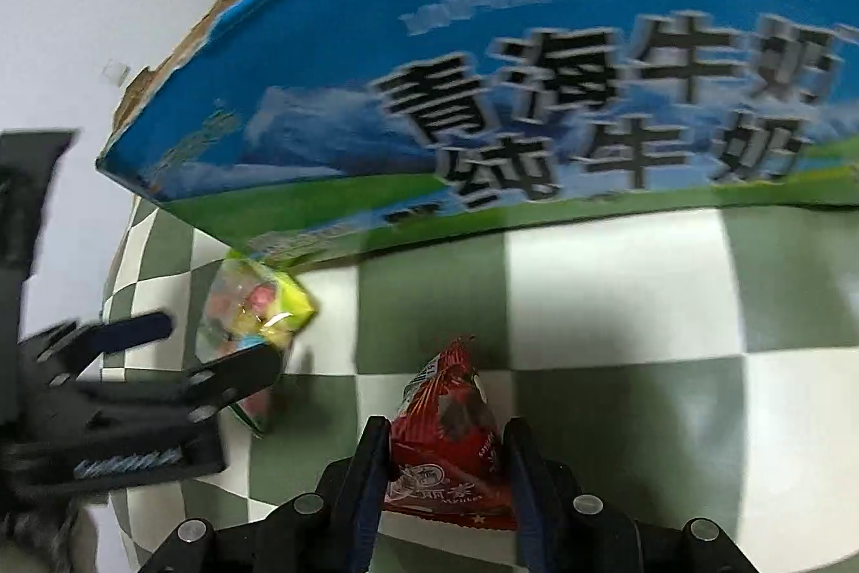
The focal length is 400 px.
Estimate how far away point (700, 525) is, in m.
0.065
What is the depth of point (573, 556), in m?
0.066
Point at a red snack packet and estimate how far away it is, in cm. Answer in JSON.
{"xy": [449, 443], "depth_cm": 10.1}
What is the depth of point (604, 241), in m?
0.128
